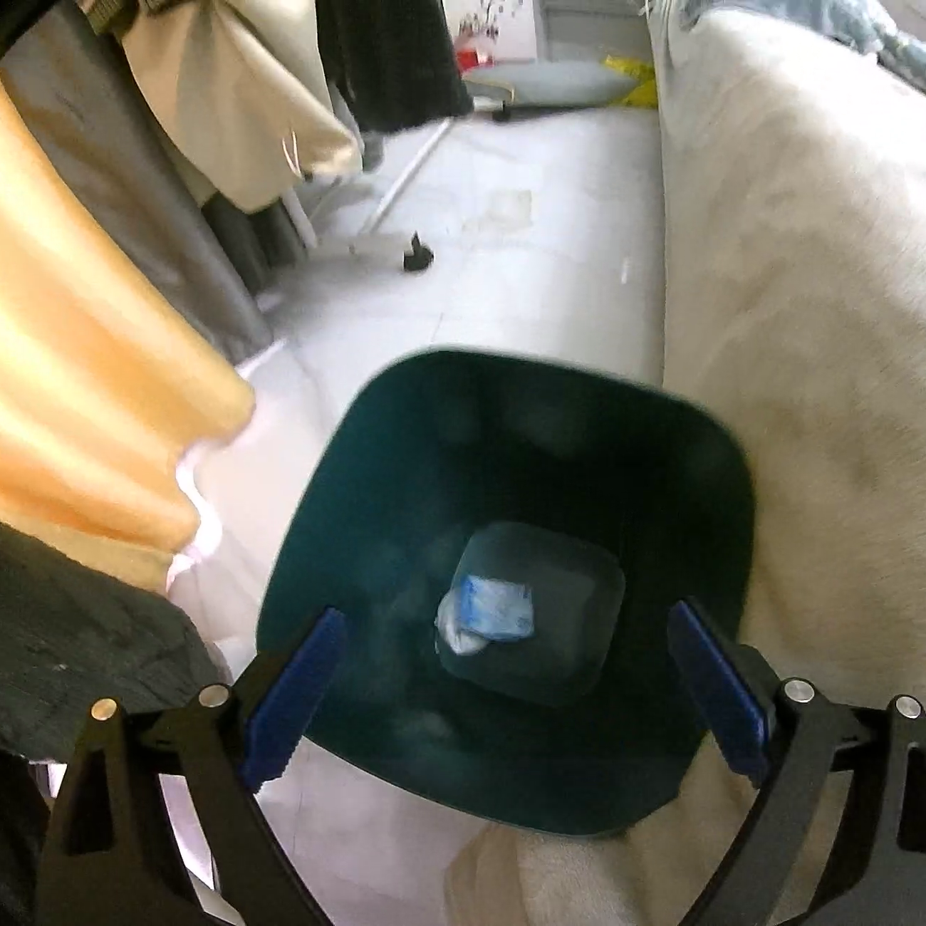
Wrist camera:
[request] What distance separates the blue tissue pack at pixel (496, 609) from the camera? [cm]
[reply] approximately 41.2 cm
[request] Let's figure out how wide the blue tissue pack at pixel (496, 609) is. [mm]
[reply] approximately 74 mm
